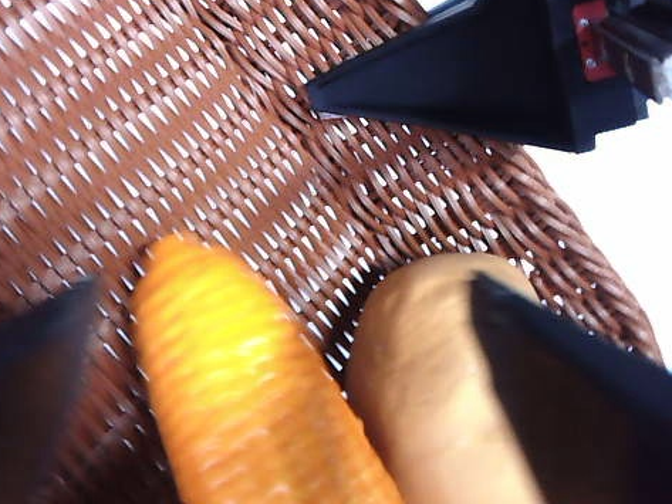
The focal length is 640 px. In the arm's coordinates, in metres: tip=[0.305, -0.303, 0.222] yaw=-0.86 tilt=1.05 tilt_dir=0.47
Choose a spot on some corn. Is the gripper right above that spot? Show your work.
Corn: pixel (247, 378)
Where the gripper would land: (210, 377)
Error right in the image ≈ 0.010 m
Error up in the image ≈ 0.001 m
Image right, in the arm's axes = (cos(yaw), sin(yaw)) = (cos(-0.86), sin(-0.86)) = (0.652, -0.758)
Image up, in the arm's axes = (-sin(yaw), cos(yaw)) = (0.758, 0.652)
Move = error right × image right + error up × image up = 0.010 × (0.652, -0.758) + 0.001 × (0.758, 0.652) = (0.007, -0.007) m
New position = tip + move = (0.305, -0.303) + (0.007, -0.007) = (0.312, -0.310) m
Length of the move = √(0.007² + (-0.007)²) = 0.010 m
Lined up (within 0.02 m)? 0.010 < 0.02, so yes
